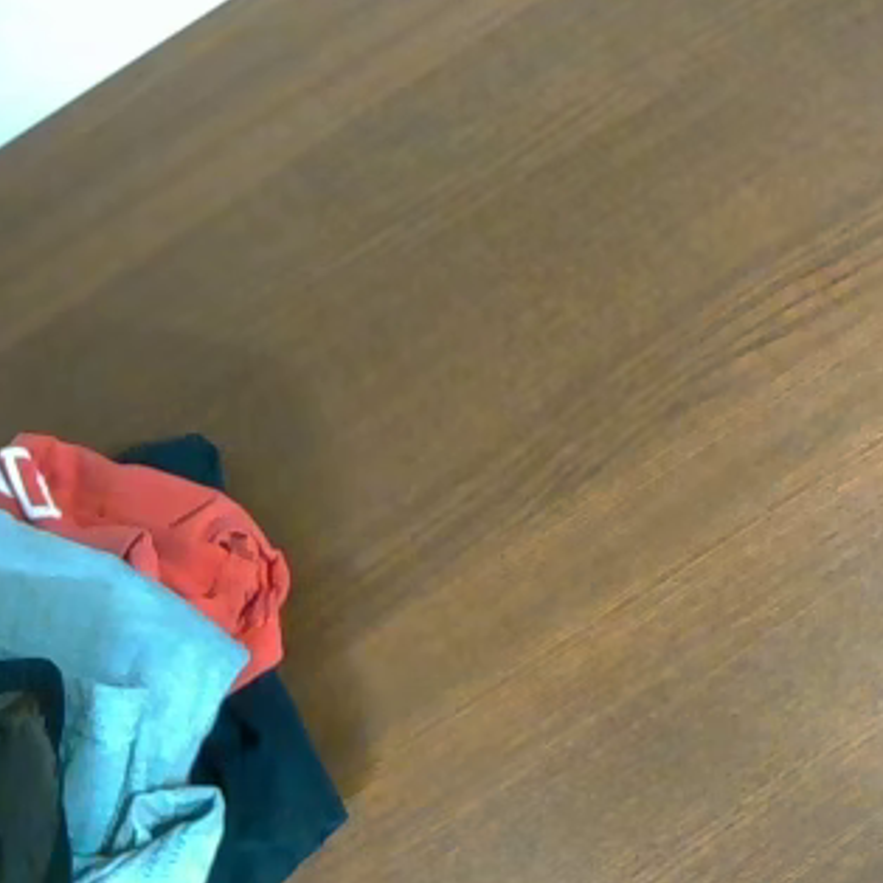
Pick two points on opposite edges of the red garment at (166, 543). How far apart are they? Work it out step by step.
Actual size ≈ 16.2 cm
Endpoints: (23, 435), (277, 626)
Size in the image = √((277 − 23)² + (626 − 435)²) = 318 px
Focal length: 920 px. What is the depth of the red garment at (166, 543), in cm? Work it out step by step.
Distance from the camera = focal length × actual size / size in the image = 920 × 16.2 / 318 = 46.9 cm
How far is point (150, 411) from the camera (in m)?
0.523
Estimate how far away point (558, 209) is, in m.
0.513
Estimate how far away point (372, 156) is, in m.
0.550
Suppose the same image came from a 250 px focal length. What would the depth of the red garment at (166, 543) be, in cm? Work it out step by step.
Distance from the camera = focal length × actual size / size in the image = 250 × 16.2 / 318 = 12.7 cm
